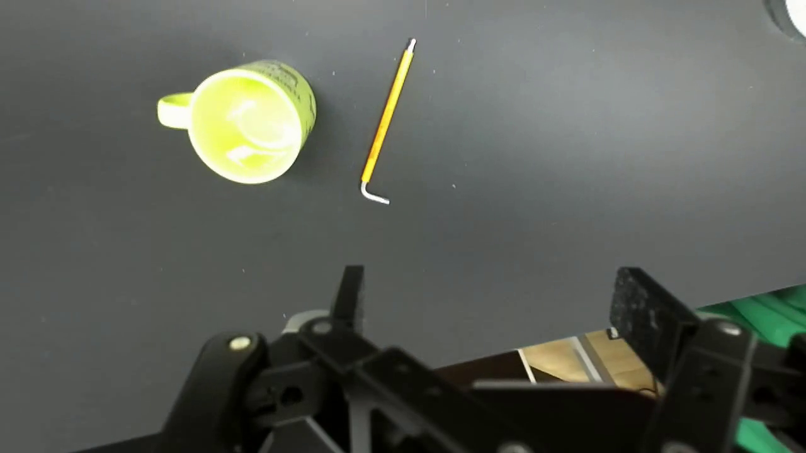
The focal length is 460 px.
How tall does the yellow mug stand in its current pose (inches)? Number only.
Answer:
4.0
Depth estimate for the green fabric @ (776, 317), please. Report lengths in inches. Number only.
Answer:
25.0
